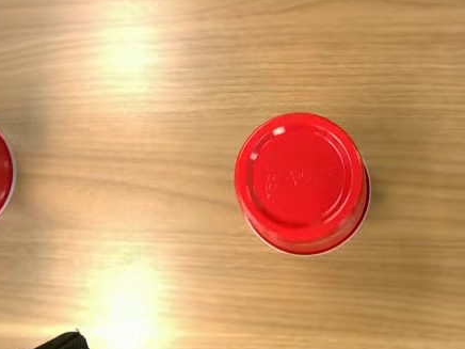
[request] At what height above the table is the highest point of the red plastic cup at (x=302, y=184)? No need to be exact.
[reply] 0.12 meters.
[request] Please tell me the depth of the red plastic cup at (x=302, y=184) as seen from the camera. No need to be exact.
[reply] 0.20 meters.
